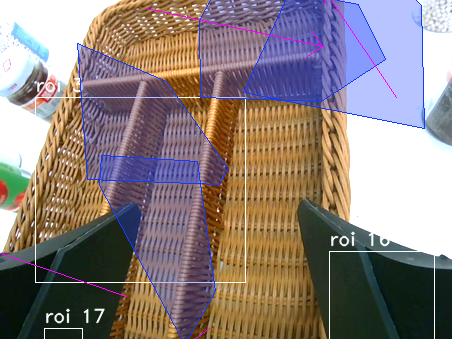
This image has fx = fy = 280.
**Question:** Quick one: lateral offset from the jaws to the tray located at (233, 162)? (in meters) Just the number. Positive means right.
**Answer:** 0.01

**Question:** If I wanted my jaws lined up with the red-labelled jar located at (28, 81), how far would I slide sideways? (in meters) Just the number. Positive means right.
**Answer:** -0.22

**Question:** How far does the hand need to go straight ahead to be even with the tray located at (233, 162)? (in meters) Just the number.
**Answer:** 0.10

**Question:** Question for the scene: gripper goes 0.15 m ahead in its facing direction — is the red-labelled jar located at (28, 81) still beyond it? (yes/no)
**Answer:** yes

